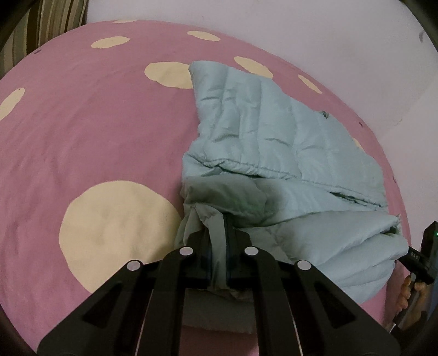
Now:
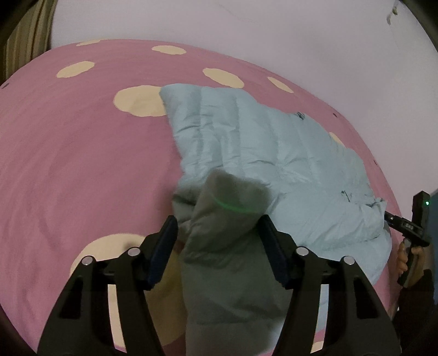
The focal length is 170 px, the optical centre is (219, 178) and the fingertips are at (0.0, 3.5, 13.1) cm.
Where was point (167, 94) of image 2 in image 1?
[196, 67]
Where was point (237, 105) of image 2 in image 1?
[262, 86]
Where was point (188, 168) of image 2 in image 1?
[205, 130]
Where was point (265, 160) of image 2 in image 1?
[281, 139]
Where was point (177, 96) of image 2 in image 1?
[205, 70]
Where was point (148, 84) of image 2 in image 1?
[180, 61]
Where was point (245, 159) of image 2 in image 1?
[262, 134]
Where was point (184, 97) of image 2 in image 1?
[212, 72]
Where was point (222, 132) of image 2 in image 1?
[243, 107]
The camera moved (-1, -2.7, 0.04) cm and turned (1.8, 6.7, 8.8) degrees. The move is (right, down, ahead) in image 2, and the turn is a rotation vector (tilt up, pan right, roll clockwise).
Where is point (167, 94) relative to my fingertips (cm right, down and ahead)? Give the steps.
Same point in image 1: (196, 67)
Lens distortion: too large to triangulate
Depth ≈ 19.1 cm
Right of the camera ≈ -6.6 cm
Down from the camera ≈ -10.8 cm
From the fingertips = (right, down, depth) - fingertips = (-6.6, -10.8, 19.1) - (0.0, 3.5, 13.1) = (-6.6, -14.3, 6.0) cm
Would the fingertips close on that exact spot? no
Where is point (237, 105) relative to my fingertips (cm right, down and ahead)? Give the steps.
Same point in image 1: (262, 86)
Lens distortion: too large to triangulate
Depth ≈ 22.0 cm
Right of the camera ≈ 2.5 cm
Down from the camera ≈ -10.2 cm
From the fingertips = (right, down, depth) - fingertips = (2.5, -10.2, 22.0) - (0.0, 3.5, 13.1) = (2.5, -13.7, 8.9) cm
Would the fingertips close on that exact spot? no
